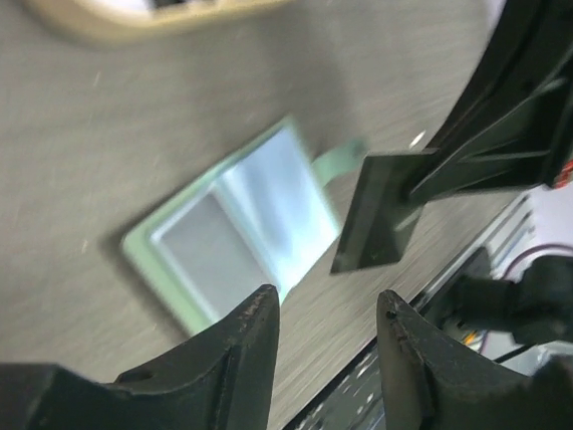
<question>Which side would I find the beige tray at x=94, y=22 on relative to my fingers, left or right? Answer in a sentence.</question>
<answer>To bring the tool in line with the beige tray at x=94, y=22, nudge it left.</answer>
<question>Forward distance along the approach axis, fingertips to the beige tray at x=94, y=22? No need to be exact. Answer in a sentence.</question>
<answer>Along the tool axis, the beige tray at x=94, y=22 sits beyond the tool tip by 119 mm.</answer>
